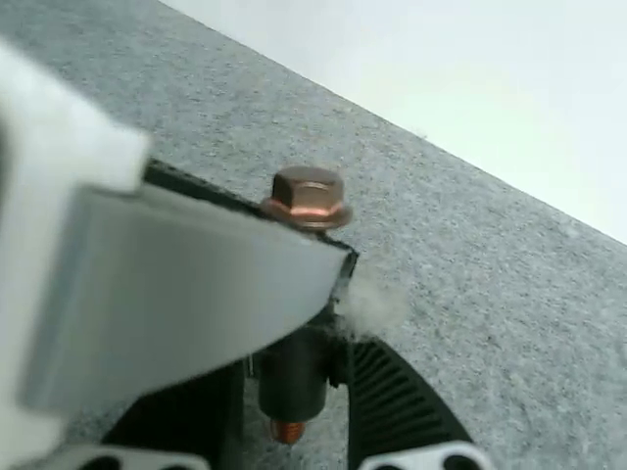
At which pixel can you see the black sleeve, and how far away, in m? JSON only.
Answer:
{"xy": [291, 363], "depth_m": 0.111}

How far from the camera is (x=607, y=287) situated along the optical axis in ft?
1.07

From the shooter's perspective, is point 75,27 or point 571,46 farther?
point 75,27

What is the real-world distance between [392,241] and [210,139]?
0.507ft

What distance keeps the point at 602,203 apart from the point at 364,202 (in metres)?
0.21

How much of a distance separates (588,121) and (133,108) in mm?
357

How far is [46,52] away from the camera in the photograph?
36.5 cm

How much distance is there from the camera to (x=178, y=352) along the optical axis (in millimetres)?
54

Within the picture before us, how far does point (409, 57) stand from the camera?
417 mm

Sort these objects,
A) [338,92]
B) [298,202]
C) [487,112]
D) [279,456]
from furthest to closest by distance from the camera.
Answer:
1. [338,92]
2. [487,112]
3. [279,456]
4. [298,202]

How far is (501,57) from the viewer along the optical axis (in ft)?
1.23

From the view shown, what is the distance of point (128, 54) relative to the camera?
0.41m

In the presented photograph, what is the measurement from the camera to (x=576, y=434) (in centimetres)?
21.7

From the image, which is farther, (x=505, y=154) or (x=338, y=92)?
(x=338, y=92)

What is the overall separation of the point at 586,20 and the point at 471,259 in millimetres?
206

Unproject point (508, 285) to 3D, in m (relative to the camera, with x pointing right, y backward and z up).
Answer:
(0.122, -0.295, -0.033)

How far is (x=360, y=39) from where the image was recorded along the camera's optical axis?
43.6cm

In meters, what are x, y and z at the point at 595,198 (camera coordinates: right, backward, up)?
(0.229, -0.378, 0.032)
